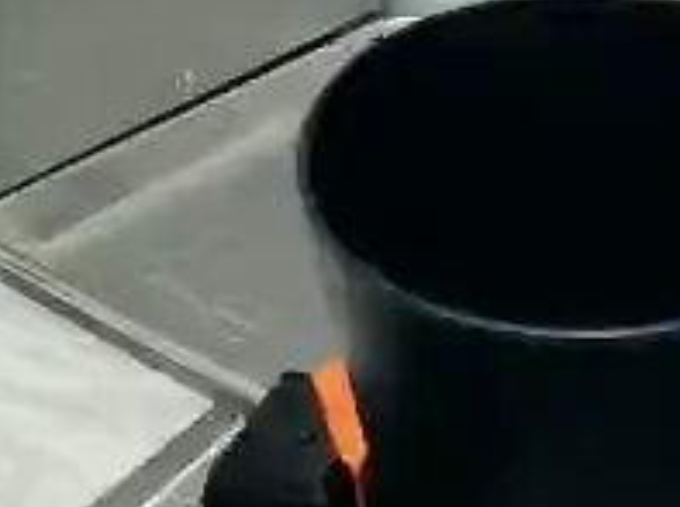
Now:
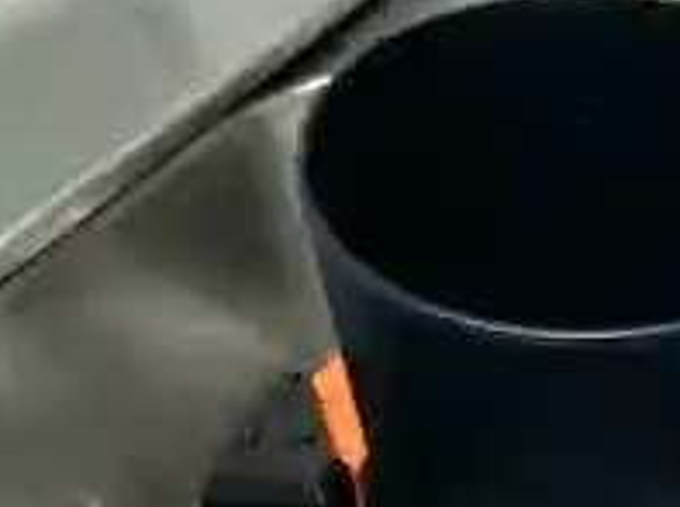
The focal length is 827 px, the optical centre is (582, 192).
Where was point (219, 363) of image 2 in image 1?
hidden
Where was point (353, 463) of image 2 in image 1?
on the gripper
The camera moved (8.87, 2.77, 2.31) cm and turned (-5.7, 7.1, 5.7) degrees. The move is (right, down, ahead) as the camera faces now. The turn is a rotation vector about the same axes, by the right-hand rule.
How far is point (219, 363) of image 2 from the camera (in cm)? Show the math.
Same point in image 1: hidden, so can't triangulate
Estimated depth ≈ 41.1 cm
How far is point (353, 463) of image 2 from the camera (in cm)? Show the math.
Same point in image 1: it moves with the camera, so can't triangulate
Estimated depth ≈ 13.3 cm
